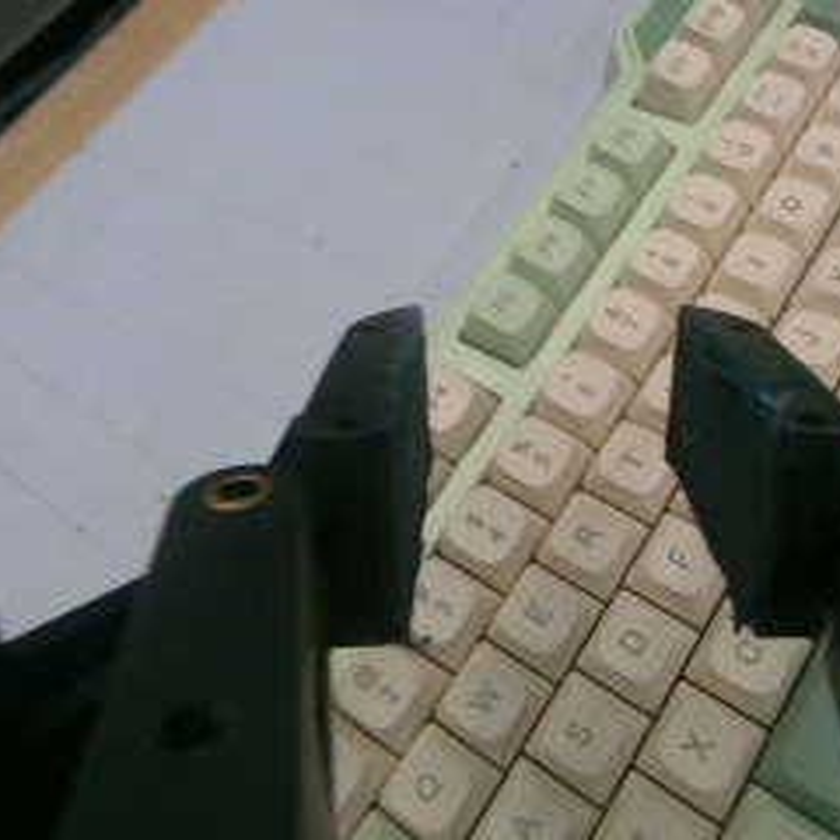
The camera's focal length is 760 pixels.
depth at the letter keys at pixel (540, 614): 0.151 m.
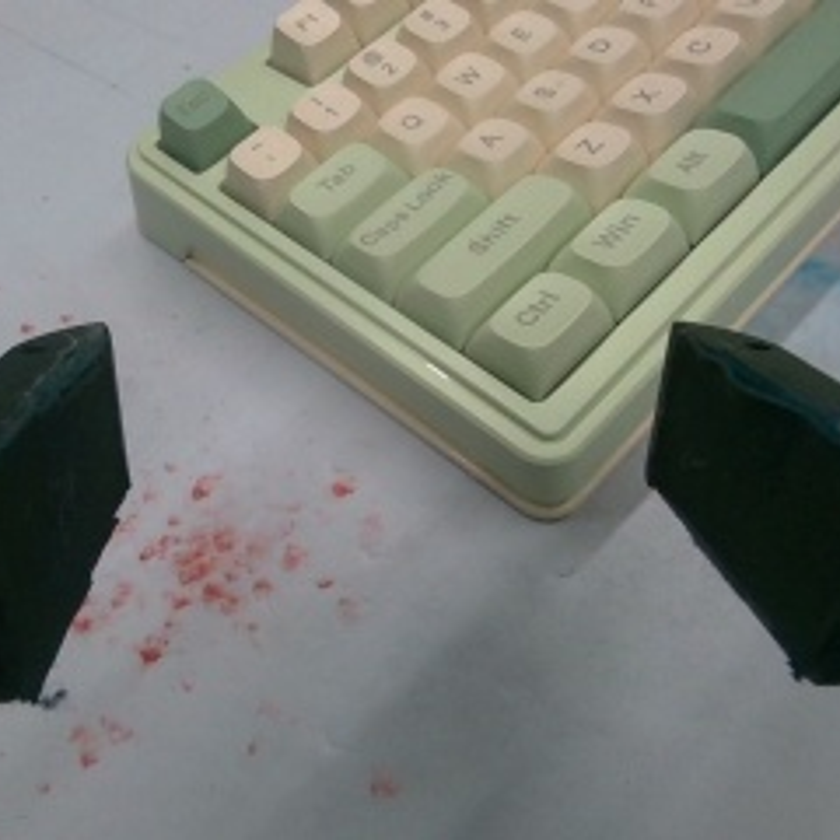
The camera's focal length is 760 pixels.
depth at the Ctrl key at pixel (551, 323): 0.135 m.
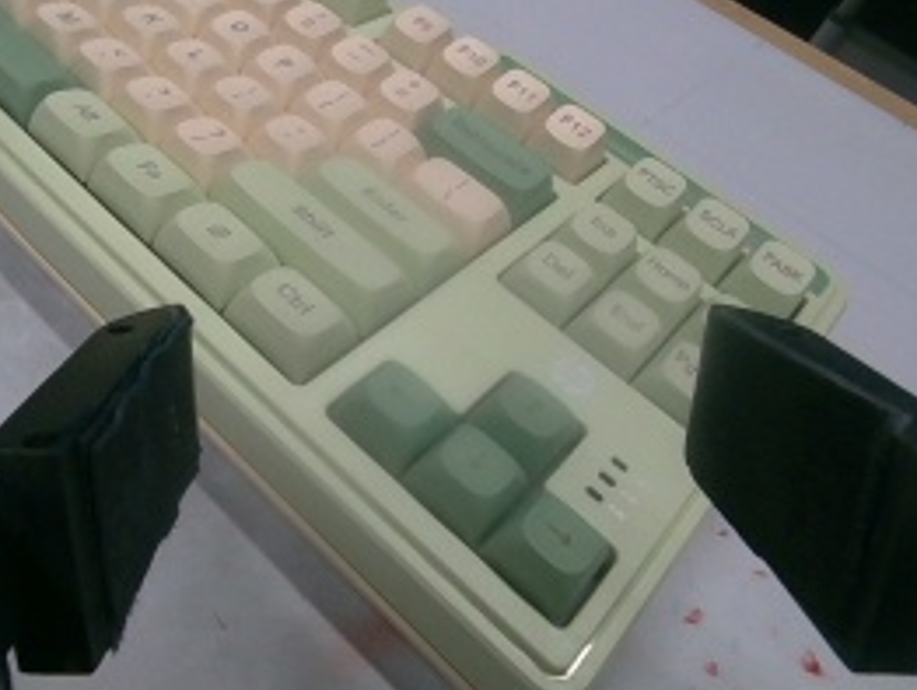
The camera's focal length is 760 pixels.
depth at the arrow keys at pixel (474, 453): 0.139 m.
